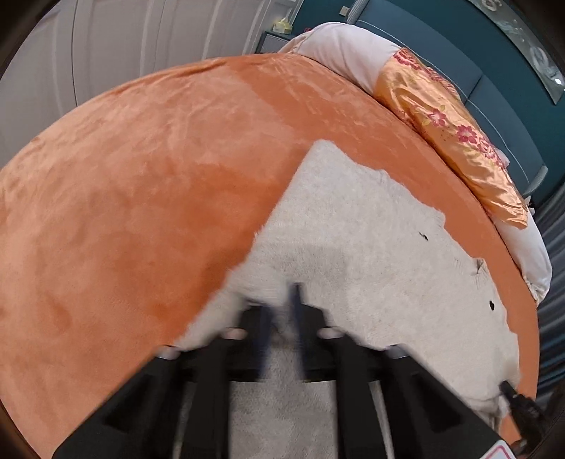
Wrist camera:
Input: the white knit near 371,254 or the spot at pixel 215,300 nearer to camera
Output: The spot at pixel 215,300
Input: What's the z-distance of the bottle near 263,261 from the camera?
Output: Not in the image
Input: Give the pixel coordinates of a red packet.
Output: No red packet in view
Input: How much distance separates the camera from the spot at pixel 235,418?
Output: 87 mm
